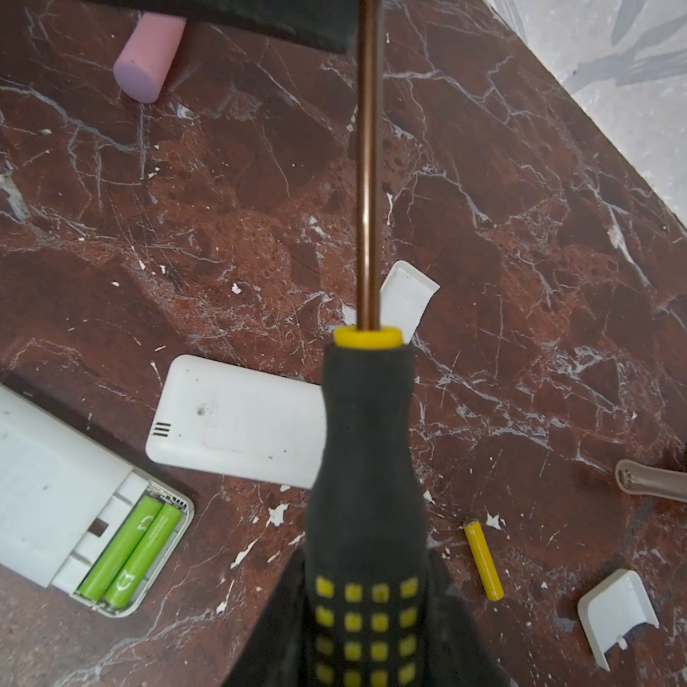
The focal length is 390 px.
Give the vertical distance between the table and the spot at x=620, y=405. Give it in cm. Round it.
approximately 0 centimeters
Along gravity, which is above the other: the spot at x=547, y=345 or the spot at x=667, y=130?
the spot at x=667, y=130
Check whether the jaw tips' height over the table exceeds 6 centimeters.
yes
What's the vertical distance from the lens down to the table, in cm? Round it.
approximately 23 centimeters
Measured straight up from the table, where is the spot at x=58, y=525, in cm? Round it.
approximately 2 centimeters
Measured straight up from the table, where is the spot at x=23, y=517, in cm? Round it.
approximately 2 centimeters
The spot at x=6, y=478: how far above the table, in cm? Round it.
approximately 2 centimeters
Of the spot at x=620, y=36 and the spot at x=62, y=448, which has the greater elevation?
the spot at x=620, y=36
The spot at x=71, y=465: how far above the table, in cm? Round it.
approximately 2 centimeters
